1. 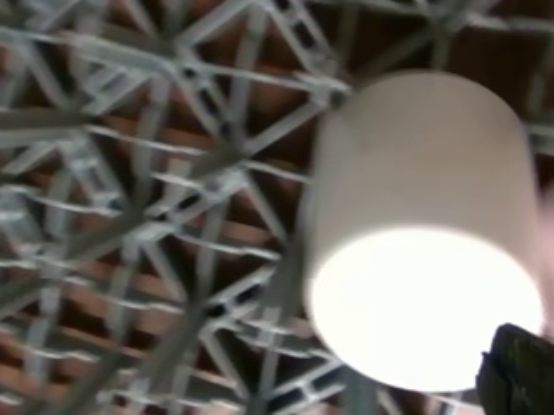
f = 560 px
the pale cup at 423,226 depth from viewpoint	6.0 in
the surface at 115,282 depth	10.5 in
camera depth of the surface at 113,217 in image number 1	10.1 in
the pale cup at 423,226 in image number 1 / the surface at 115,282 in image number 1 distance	6.6 in
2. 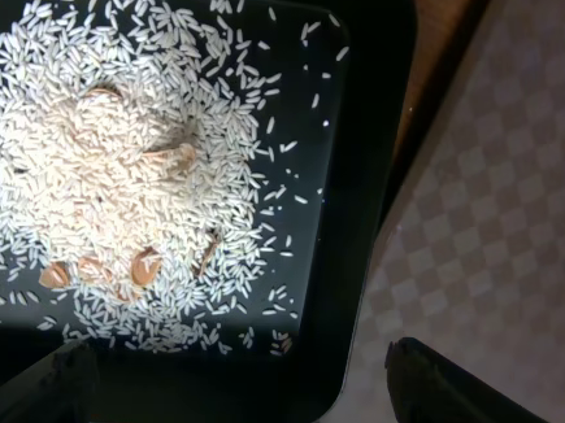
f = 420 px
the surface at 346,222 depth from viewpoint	7.2 in
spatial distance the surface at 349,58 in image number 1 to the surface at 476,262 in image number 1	4.6 in
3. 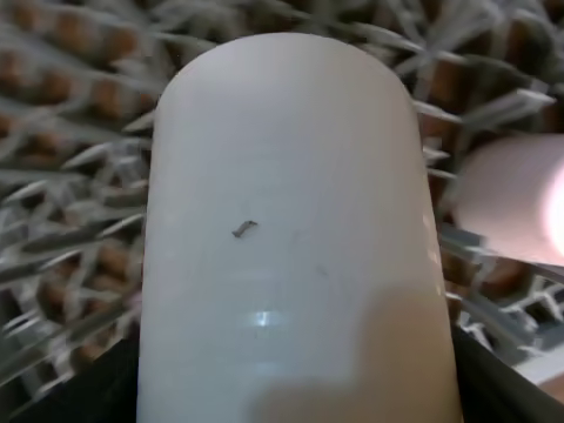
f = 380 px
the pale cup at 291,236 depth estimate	2.6 in
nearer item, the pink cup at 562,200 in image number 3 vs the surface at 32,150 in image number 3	the pink cup at 562,200 in image number 3
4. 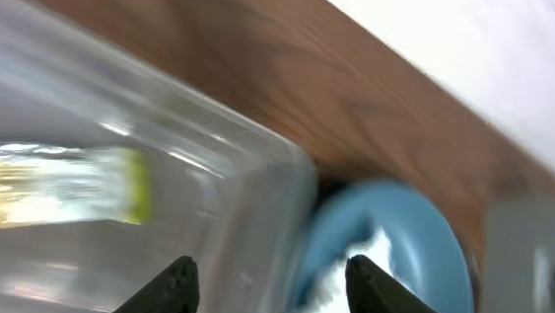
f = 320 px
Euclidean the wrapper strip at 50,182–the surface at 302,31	9.9 in
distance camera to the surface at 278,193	10.9 in
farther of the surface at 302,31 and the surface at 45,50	the surface at 302,31
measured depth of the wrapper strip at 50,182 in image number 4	7.7 in
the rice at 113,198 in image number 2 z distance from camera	6.9 in
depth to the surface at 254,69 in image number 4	11.3 in
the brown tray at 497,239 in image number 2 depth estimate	8.7 in
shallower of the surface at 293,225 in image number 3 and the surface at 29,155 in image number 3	the surface at 293,225 in image number 3
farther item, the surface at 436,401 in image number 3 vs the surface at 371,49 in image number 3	the surface at 371,49 in image number 3
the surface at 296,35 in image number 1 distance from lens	9.2 in
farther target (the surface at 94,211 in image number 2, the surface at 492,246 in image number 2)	the surface at 492,246 in image number 2
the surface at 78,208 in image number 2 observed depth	6.8 in
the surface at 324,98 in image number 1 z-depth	9.3 in
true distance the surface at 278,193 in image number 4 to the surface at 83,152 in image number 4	5.9 in
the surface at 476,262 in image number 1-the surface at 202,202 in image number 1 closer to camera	the surface at 476,262 in image number 1
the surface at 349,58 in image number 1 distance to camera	9.3 in
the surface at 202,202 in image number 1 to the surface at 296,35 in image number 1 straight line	3.3 in
